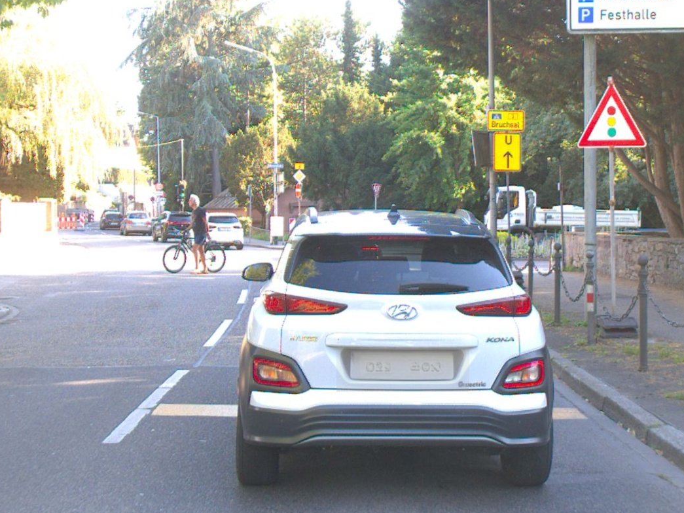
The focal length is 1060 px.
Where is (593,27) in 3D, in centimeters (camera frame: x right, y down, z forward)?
(327, -284, 1358)

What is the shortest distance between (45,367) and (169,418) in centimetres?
327

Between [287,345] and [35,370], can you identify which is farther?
[35,370]

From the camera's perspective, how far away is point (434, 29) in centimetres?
2461

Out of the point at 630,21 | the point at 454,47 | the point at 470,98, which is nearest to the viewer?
the point at 630,21

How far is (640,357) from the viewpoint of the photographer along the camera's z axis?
10727mm

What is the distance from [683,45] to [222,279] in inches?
438

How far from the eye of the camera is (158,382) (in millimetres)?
9764

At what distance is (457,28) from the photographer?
2347 cm

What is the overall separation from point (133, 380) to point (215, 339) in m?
3.31

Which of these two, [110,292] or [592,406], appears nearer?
[592,406]

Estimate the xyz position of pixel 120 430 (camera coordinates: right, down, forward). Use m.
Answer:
(-1.57, 1.18, 7.58)

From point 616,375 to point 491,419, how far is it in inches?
182

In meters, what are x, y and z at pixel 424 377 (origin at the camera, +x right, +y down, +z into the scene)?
(0.43, 0.59, 5.49)

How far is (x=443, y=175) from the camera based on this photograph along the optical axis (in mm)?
57267

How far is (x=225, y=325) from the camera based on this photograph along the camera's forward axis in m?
14.6

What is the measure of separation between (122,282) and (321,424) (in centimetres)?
1776

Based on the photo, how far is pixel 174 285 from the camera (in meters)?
21.9

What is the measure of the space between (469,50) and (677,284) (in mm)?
7687

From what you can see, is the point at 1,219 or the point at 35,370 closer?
the point at 35,370

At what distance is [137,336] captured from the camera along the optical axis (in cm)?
1359

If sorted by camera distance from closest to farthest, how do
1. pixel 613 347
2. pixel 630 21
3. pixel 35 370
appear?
1. pixel 35 370
2. pixel 613 347
3. pixel 630 21

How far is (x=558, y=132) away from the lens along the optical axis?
53220 millimetres
